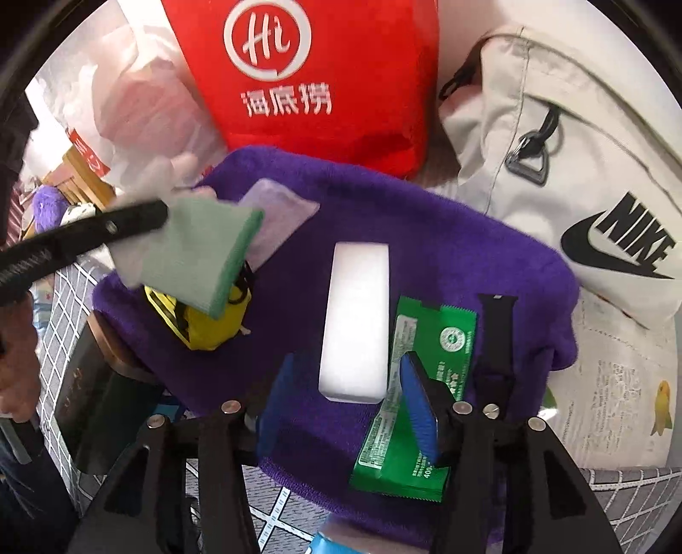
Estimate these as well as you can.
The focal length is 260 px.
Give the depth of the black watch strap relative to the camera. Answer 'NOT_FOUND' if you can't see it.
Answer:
155mm
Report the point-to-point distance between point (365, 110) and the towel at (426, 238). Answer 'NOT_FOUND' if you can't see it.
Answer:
112mm
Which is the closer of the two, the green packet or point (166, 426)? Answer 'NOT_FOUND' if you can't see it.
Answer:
point (166, 426)
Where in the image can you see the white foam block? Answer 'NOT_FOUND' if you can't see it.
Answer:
(356, 324)
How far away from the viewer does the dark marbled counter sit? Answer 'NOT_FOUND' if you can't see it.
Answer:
NOT_FOUND
